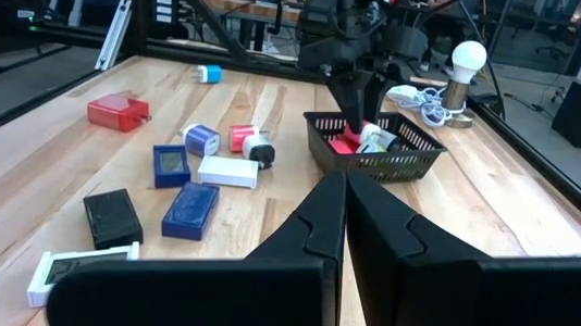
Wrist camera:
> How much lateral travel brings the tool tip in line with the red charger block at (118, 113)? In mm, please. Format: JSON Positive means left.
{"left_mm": 261}
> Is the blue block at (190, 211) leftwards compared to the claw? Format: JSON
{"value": true}
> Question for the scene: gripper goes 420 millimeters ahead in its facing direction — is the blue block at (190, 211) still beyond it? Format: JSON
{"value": false}
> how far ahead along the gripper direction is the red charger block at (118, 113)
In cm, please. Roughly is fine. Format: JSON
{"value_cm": 32}
